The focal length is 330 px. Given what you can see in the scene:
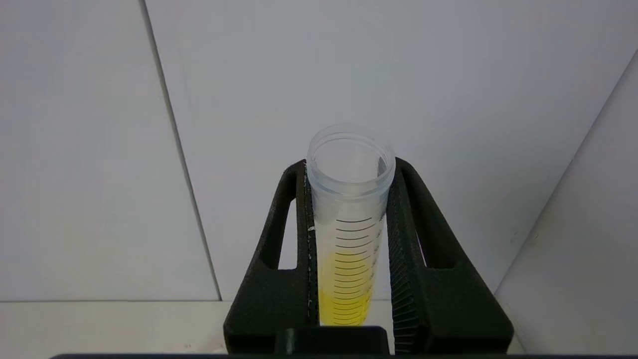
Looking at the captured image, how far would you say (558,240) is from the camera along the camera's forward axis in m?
0.357

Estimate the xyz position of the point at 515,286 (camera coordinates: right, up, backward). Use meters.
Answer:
(0.261, -0.139, -0.435)

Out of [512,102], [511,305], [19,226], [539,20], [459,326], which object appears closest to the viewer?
[459,326]

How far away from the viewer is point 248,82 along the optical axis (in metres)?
0.274

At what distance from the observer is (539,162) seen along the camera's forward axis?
0.336 meters

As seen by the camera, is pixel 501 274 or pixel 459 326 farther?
pixel 501 274

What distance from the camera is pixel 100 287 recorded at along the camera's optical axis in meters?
0.440

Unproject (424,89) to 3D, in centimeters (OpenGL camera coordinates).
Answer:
(9.1, 8.2, -28.4)

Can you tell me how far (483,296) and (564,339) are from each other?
1.279ft

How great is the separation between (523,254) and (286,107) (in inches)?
13.99

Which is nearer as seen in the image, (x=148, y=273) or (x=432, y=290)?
(x=432, y=290)

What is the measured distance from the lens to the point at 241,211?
14.21 inches

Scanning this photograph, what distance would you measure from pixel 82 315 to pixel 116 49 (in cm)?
37.7

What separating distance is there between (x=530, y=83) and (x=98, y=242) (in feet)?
1.598

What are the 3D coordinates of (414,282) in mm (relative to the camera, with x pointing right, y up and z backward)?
(22, -24, -78)

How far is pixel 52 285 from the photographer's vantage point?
1.427 feet

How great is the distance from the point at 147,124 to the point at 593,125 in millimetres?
421

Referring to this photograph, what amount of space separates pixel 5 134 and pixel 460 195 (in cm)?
45.2

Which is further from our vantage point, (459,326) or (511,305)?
(511,305)

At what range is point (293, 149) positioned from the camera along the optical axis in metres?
0.315

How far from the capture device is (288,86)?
277 mm

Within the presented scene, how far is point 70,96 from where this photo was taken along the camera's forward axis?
0.907ft

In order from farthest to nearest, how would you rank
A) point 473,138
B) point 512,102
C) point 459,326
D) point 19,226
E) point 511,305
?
point 511,305, point 19,226, point 473,138, point 512,102, point 459,326
